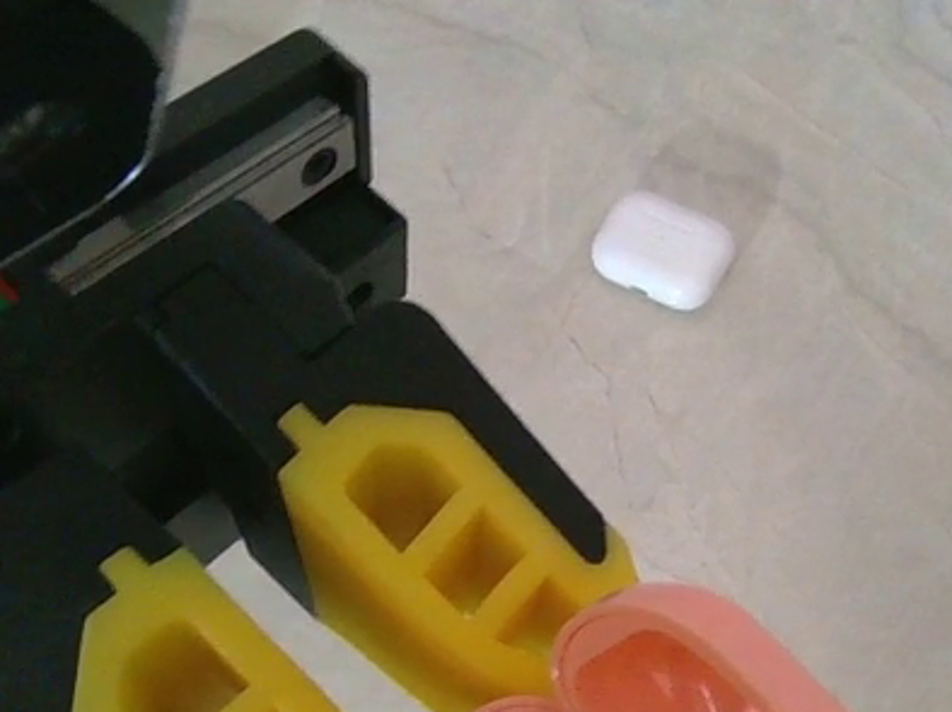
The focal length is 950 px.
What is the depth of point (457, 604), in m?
0.11
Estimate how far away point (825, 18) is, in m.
0.47
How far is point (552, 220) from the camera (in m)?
0.45
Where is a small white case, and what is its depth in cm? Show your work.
Position in the image: (665, 252)
Edge pixels: (603, 224), (723, 277)
Size in pixels = sqrt((723 - 603)^2 + (277 - 224)^2) = 131 px
Physical size ≈ 5.8 cm
Depth = focal length * physical size / size in pixels = 950 * 5.8 / 131 = 42.1 cm
